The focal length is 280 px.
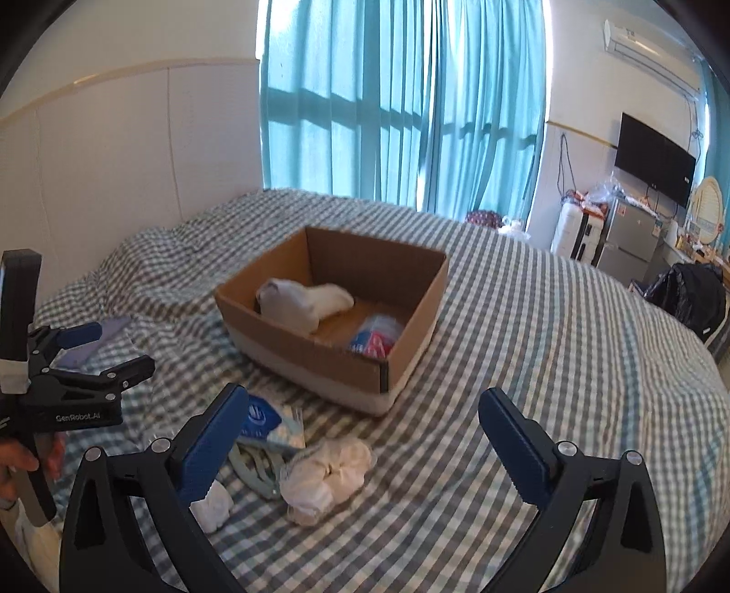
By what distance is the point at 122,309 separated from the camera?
0.382 metres

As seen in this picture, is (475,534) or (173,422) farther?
(173,422)

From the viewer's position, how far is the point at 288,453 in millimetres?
236

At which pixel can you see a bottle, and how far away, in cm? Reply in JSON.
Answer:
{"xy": [376, 337], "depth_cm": 29.3}

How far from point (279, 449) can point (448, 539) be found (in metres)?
0.170

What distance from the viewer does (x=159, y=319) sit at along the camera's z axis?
39.7 cm

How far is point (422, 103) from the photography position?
67.19 inches

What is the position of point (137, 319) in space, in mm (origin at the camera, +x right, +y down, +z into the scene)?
(-386, 22, 364)

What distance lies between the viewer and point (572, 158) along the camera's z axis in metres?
1.385

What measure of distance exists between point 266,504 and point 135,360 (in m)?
0.166

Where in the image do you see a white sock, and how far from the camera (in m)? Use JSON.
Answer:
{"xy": [303, 299], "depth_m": 0.349}

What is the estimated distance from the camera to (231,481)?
0.207 meters

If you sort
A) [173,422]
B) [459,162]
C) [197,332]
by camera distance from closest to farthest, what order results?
[173,422] < [197,332] < [459,162]

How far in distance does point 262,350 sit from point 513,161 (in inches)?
89.21

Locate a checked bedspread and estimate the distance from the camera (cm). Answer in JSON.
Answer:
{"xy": [524, 365], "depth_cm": 31.2}

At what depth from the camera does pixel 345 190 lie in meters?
1.369

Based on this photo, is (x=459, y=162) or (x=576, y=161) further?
(x=459, y=162)

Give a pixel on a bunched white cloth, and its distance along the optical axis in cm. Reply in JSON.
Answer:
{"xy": [326, 474], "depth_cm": 20.4}

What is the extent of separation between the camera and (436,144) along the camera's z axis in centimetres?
193.9

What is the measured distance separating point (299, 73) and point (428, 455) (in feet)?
4.235

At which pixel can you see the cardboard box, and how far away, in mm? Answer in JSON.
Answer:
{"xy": [335, 319], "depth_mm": 398}

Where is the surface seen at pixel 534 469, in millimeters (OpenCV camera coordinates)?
(49, 47, 60)
